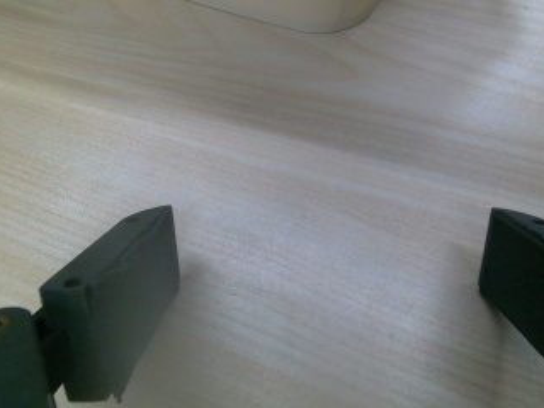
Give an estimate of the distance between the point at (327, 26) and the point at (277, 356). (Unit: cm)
13.3 centimeters
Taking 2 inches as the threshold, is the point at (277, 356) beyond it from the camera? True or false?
true
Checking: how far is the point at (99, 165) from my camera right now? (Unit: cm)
13.2 centimeters
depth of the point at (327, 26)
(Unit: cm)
15.7 centimeters
